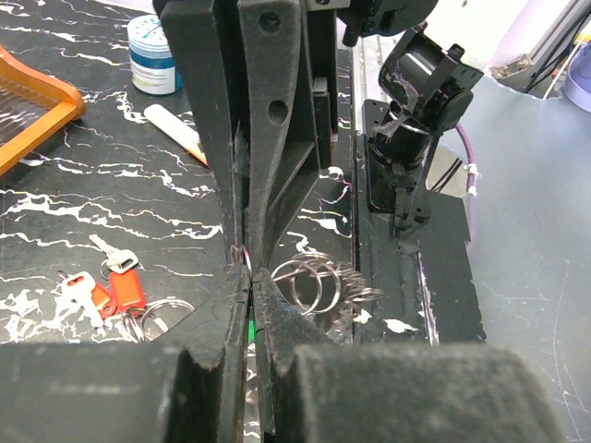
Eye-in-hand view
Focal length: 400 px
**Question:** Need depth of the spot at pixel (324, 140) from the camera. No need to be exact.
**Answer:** 20 cm

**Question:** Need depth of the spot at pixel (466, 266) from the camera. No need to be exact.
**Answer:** 43 cm

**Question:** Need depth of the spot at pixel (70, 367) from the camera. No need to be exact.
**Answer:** 3 cm

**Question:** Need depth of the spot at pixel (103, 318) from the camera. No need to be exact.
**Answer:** 31 cm

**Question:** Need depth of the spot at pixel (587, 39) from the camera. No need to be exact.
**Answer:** 66 cm

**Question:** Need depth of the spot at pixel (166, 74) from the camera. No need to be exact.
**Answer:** 47 cm

